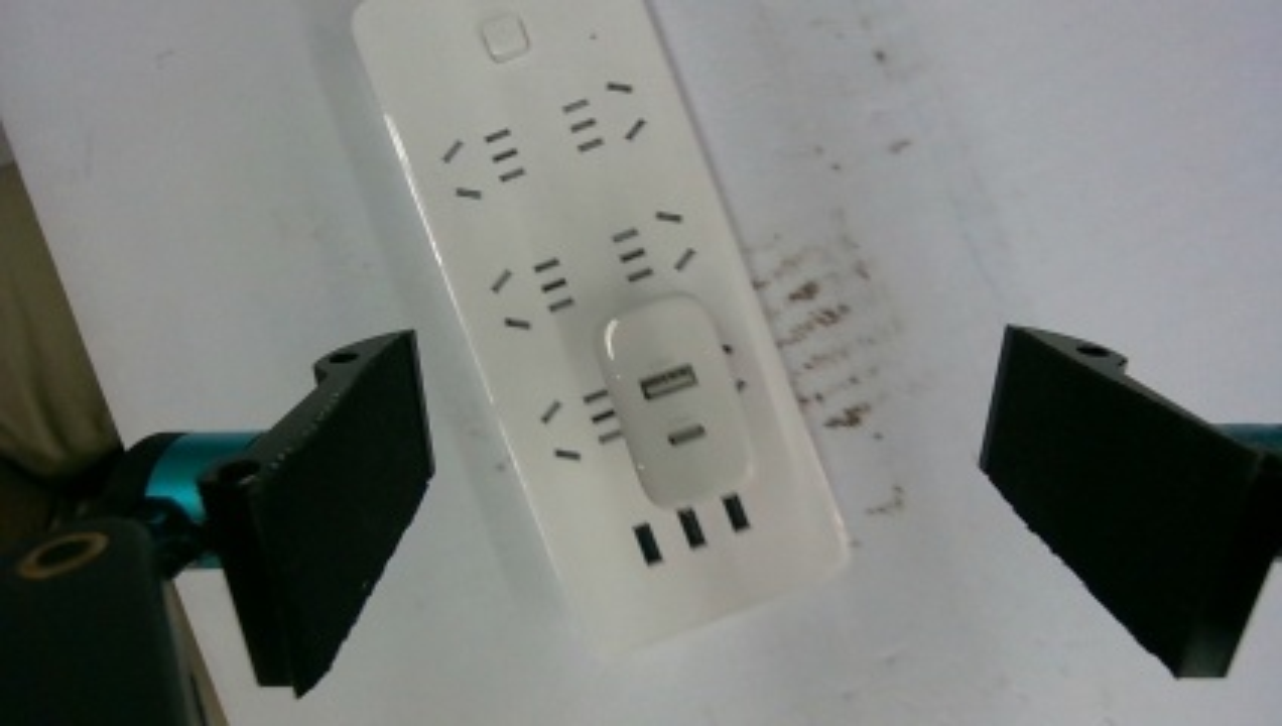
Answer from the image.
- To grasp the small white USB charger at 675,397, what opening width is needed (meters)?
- Approximately 0.036 m.
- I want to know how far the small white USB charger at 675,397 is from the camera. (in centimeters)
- Around 19.7 cm.
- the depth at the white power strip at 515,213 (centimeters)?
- Estimated at 19.8 cm.
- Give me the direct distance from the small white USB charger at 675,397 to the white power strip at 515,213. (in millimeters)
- 73 mm or so.
